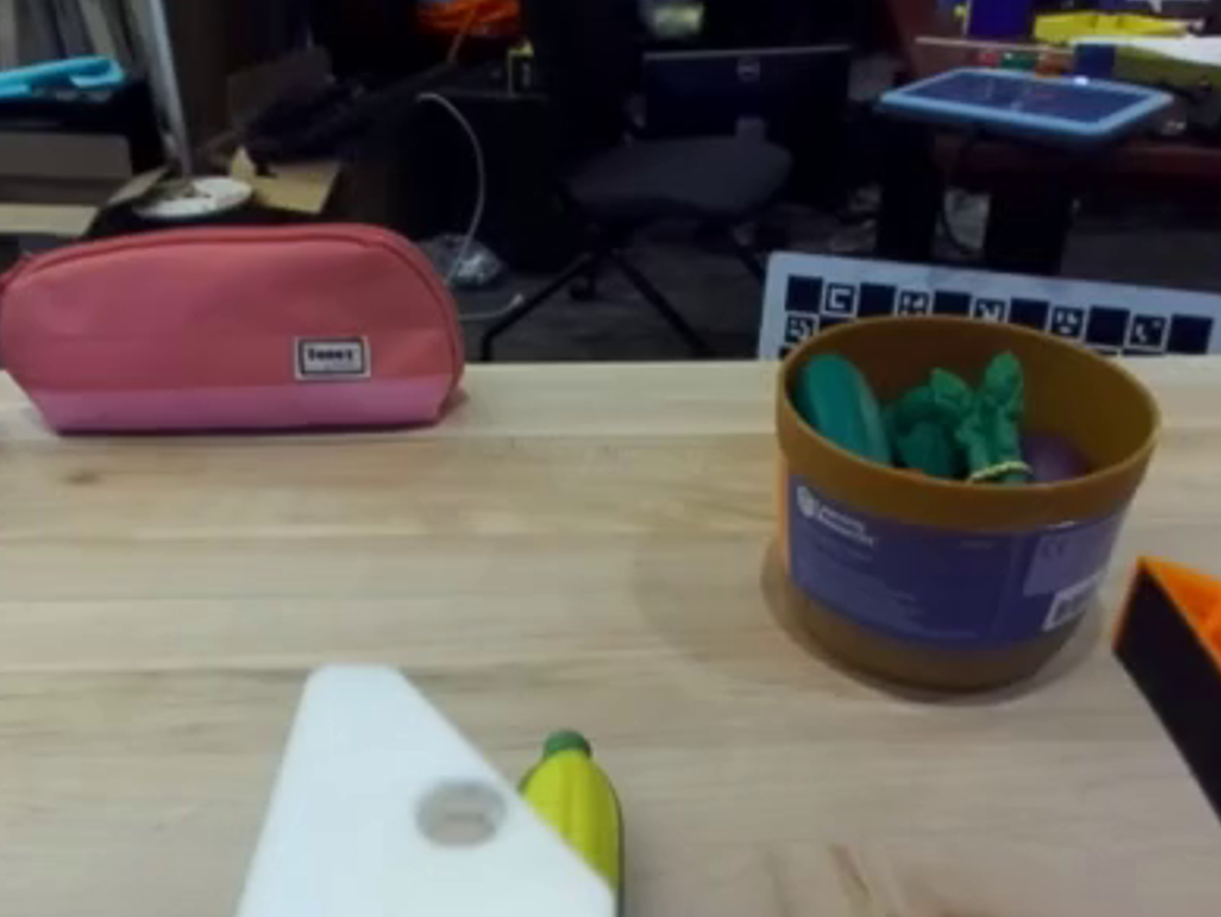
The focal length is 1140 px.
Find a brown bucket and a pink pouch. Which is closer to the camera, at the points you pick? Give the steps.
Brown bucket: at (958, 513), depth ≈ 37.5 cm
Pink pouch: at (227, 331), depth ≈ 60.1 cm
Depths: 37.5 < 60.1
Answer: brown bucket
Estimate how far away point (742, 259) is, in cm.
297.8
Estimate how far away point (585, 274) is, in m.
3.074
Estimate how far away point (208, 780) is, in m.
0.396
